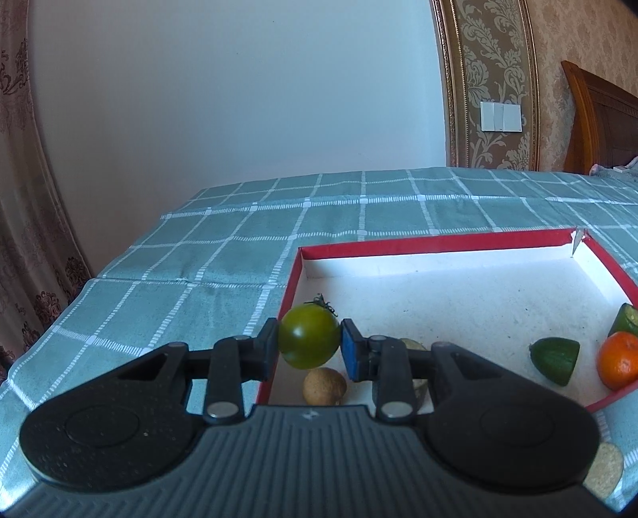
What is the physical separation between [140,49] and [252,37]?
32.4 centimetres

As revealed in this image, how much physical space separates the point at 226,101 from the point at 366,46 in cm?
39.8

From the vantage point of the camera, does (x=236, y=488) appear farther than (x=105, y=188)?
No

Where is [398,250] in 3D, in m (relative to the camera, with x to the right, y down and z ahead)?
(0.081, -0.002, 0.265)

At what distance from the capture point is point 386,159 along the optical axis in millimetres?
784

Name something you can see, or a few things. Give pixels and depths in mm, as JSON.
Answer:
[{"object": "brown fruit", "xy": [324, 386], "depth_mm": 154}]

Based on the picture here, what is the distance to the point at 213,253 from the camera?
365 mm

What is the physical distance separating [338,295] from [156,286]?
21.2 centimetres

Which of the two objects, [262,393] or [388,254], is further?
[388,254]

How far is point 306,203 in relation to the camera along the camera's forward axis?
468 millimetres

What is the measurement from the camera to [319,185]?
54.6 cm

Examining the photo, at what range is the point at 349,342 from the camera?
11.7 cm

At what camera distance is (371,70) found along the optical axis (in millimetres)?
666

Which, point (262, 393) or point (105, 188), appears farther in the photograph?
point (105, 188)

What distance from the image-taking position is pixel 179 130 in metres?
0.71

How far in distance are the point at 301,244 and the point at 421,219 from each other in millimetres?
163

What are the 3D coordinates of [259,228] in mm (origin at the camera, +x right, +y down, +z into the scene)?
(-71, -35, 415)

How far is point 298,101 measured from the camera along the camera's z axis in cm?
70.3
